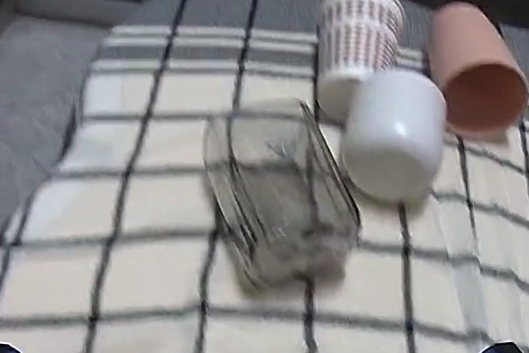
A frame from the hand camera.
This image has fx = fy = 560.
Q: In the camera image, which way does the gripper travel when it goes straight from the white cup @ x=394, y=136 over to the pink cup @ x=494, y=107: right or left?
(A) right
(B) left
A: (A)
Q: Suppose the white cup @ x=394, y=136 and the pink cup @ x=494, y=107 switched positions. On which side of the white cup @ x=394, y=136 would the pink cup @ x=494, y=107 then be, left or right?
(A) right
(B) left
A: (B)
